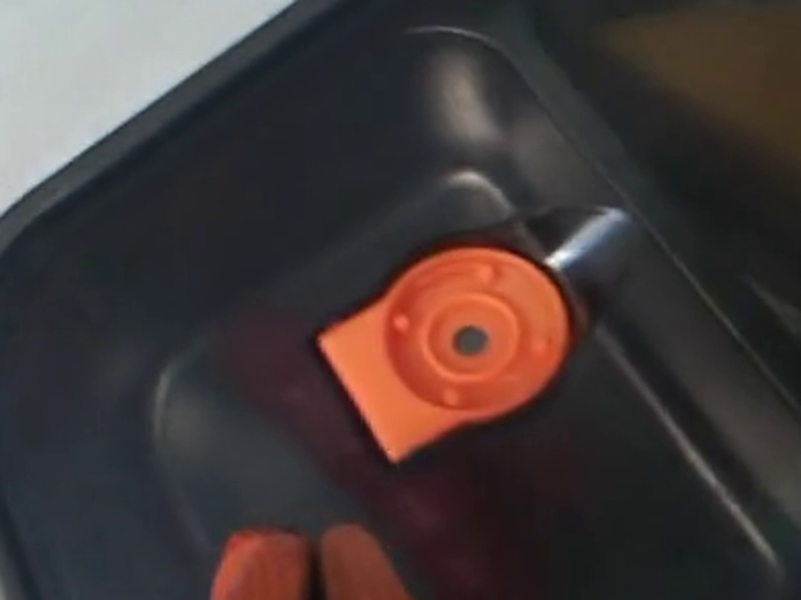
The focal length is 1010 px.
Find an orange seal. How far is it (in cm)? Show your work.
Location: (466, 334)
Endpoints: (357, 404), (555, 280)
Size in the image = √((555 - 357)² + (404 - 280)²) = 234 px
True size ≈ 3.6 cm
Depth = focal length × true size / size in the image = 1010 × 3.6 / 234 = 15.5 cm
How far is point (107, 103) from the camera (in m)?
0.286
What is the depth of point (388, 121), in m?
0.226
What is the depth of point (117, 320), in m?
0.228
